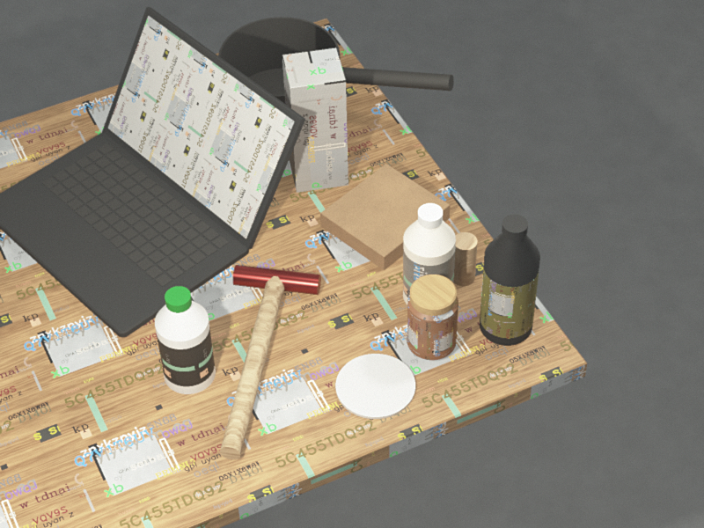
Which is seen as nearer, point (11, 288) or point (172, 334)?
point (172, 334)

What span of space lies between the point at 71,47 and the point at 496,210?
3.791ft

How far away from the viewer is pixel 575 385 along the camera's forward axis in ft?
9.863

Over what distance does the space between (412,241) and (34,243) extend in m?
0.512

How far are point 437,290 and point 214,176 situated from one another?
0.377 metres

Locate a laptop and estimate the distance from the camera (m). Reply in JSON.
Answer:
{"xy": [157, 181], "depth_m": 2.074}

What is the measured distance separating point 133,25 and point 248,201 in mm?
1914

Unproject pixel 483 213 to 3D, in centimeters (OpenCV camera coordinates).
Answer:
(28.7, -11.1, 332.5)

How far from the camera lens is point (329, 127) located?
1994mm

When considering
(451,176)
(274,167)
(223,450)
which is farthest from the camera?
(451,176)

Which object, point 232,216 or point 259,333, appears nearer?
point 259,333

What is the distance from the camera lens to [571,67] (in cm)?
364.5

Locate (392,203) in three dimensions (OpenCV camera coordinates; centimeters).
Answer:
(5.3, -8.0, 201.8)

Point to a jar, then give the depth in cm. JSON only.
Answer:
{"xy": [432, 317], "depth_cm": 181.1}

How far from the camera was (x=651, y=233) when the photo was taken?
3276 mm

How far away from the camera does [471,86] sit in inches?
141.92

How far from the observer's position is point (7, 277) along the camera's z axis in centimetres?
197.7

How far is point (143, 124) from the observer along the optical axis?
209.0cm

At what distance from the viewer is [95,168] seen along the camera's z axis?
209.2 centimetres
